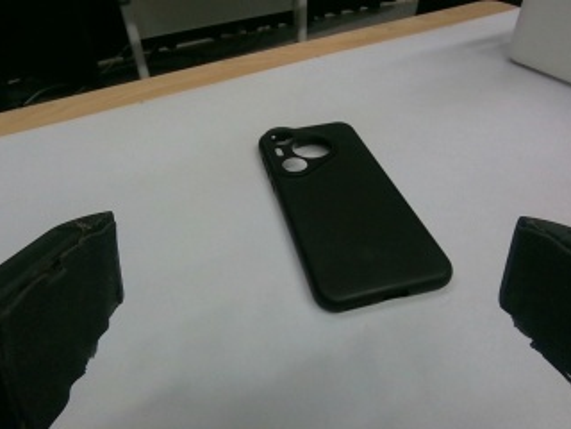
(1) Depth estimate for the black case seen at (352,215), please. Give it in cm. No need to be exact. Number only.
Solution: 24
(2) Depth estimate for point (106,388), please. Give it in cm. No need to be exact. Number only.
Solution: 17
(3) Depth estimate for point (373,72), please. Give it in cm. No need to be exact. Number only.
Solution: 40
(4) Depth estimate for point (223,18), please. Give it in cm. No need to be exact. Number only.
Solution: 164
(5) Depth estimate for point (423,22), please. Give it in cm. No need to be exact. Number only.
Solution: 57
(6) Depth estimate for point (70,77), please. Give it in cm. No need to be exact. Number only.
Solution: 153
